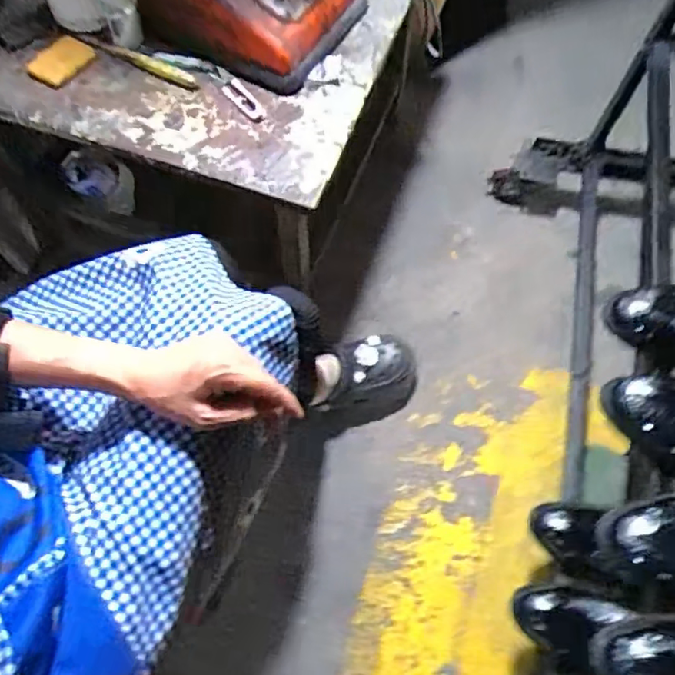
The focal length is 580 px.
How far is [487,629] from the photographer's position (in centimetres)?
81.0

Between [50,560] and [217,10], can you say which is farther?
[217,10]

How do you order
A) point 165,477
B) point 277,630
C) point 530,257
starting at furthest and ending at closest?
point 530,257 > point 277,630 > point 165,477

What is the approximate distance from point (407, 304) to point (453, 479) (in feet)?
1.012

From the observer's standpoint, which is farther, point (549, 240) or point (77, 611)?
point (549, 240)

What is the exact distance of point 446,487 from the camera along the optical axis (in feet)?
2.944

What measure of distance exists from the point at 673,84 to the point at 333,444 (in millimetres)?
727

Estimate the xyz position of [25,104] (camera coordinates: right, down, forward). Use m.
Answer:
(-0.372, -0.277, 0.689)

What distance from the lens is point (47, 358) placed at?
1.377 feet

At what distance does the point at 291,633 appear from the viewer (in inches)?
32.55

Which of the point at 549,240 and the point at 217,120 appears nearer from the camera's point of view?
the point at 217,120

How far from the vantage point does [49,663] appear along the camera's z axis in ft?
1.253

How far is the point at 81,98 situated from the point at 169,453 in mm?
484

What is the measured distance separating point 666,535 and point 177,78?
710 millimetres

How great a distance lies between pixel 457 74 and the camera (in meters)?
1.201

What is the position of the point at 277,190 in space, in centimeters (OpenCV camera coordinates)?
(-6.7, -16.4, 64.3)

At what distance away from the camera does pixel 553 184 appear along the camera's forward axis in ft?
3.408

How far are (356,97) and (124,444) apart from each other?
1.600 feet

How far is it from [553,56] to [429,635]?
1085 mm

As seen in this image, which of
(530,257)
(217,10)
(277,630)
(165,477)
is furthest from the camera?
(530,257)

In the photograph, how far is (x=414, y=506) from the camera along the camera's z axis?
34.77 inches

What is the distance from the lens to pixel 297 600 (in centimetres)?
84.4

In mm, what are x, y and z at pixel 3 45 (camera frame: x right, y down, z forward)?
(-414, -361, 716)
